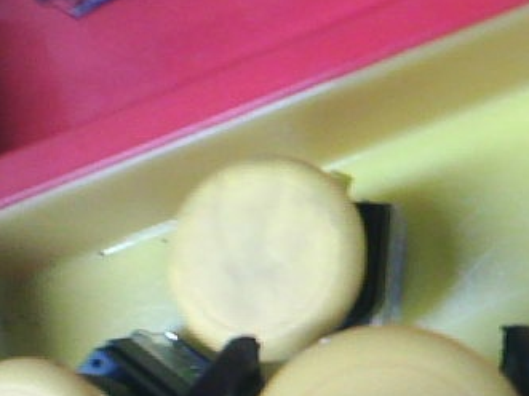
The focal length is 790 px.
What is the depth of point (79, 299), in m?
0.23
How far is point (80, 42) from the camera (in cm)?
24.4
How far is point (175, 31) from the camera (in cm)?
24.1
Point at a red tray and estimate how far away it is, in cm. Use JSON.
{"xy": [3, 98], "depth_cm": 24.5}
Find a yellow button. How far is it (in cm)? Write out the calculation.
Pixel: (266, 261)
Edges: (172, 237), (361, 277)
Apparent span = sqrt((361 - 172)^2 + (277 - 237)^2) = 193 px
Actual span ≈ 3.6 cm
Depth = focal length * actual span / apparent span = 790 * 3.6 / 193 = 14.7 cm
